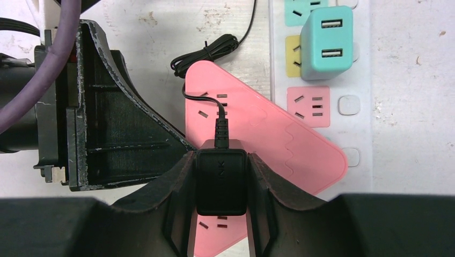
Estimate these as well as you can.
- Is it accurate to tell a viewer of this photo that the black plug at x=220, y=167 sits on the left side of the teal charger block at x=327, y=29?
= yes
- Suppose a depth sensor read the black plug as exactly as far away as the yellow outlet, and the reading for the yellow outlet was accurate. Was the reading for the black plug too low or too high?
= too high
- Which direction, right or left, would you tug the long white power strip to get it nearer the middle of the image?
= left
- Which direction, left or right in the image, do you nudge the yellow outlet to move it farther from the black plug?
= right
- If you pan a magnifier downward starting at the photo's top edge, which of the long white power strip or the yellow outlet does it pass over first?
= the yellow outlet
